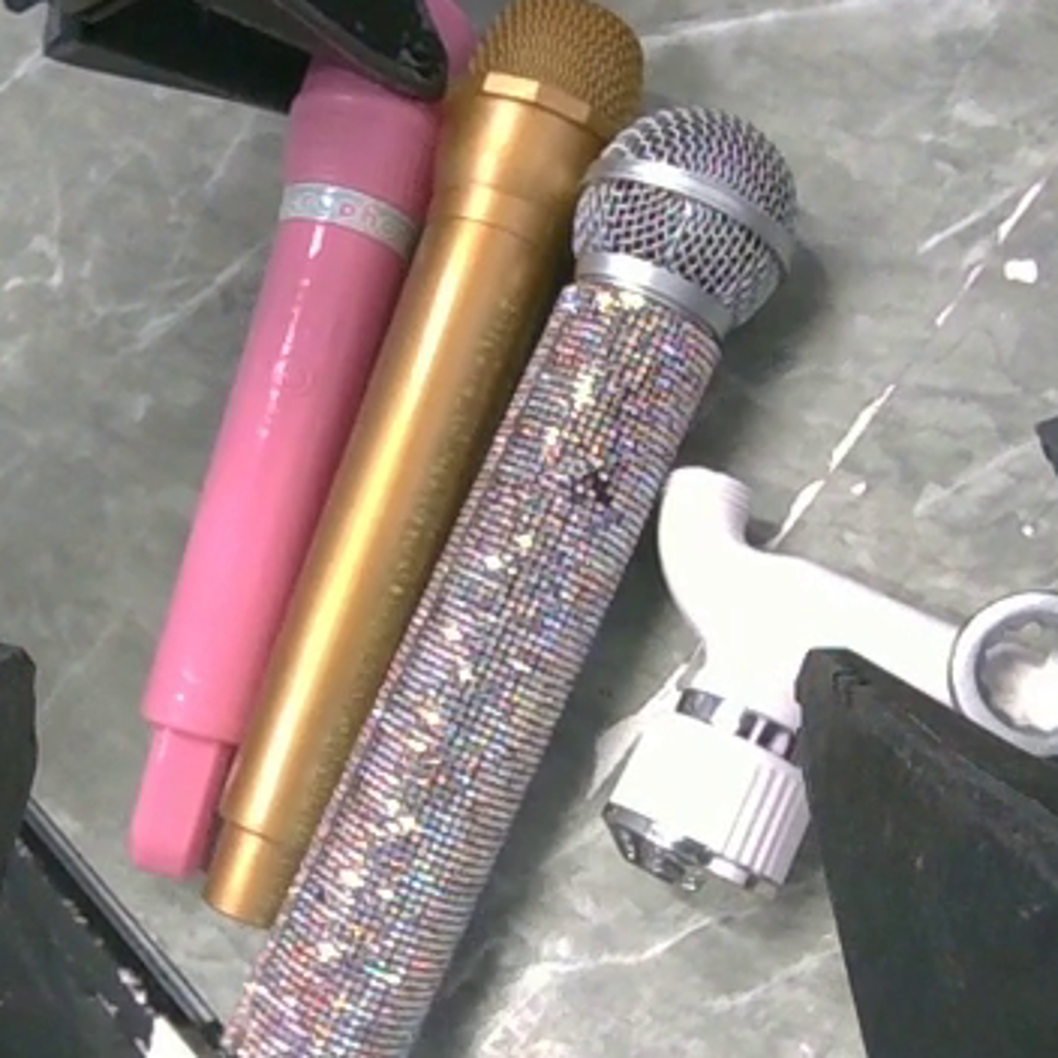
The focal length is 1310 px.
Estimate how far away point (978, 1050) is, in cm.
9.7
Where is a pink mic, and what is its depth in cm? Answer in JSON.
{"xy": [359, 139], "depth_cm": 33.1}
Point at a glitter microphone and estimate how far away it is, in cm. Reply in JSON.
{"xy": [686, 208], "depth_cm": 27.8}
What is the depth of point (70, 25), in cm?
31.9
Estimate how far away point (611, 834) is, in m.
0.265
